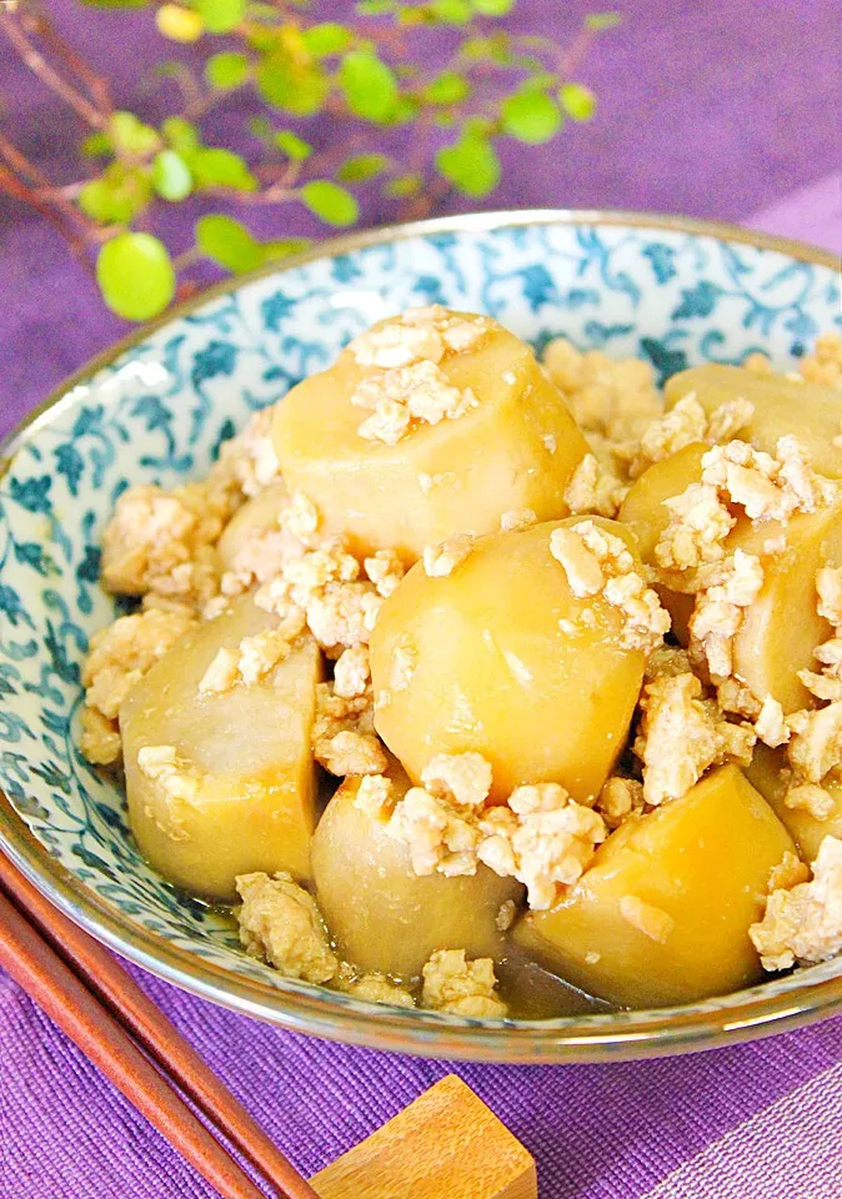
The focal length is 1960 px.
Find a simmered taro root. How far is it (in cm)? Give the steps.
Position in the image: (427, 434)
Edges: (275, 449), (572, 419)
Size in pixels = √((572 − 275)² + (449 − 419)²) = 299 px
Real size ≈ 4.4 cm
Depth = focal length × real size ÷ size in pixels = 1960 × 4.4 ÷ 299 = 28.8 cm
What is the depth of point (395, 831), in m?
0.26
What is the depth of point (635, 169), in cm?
43.9
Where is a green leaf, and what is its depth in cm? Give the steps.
Position in the image: (135, 276)
Edges: (124, 234), (148, 319)
Size in pixels = √((148 − 124)² + (319 − 234)²) = 88 px
Real size ≈ 1.6 cm
Depth = focal length × real size ÷ size in pixels = 1960 × 1.6 ÷ 88 = 35.6 cm
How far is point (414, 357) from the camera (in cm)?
29.1
